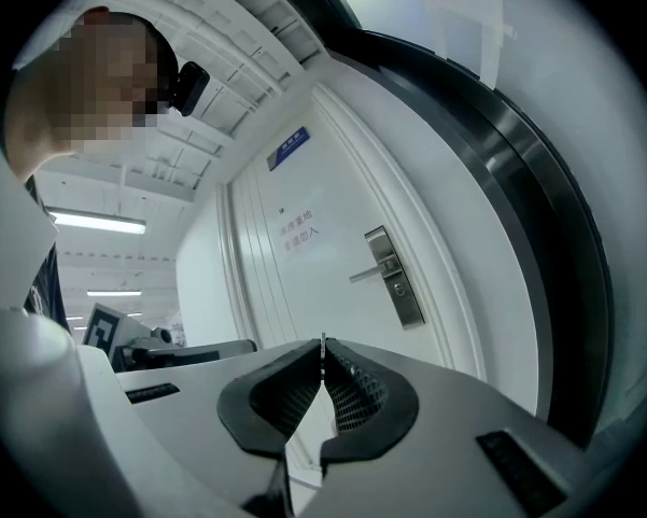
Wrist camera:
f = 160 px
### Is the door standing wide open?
No, it's closed

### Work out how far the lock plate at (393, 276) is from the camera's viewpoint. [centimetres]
47.5 centimeters

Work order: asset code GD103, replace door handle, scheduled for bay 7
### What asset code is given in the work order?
GD103

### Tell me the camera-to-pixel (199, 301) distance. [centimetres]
108.5 centimeters

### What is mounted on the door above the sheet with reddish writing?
A small blue sign

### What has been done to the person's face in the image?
It has been pixelated

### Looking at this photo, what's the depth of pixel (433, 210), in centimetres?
40.9 centimeters

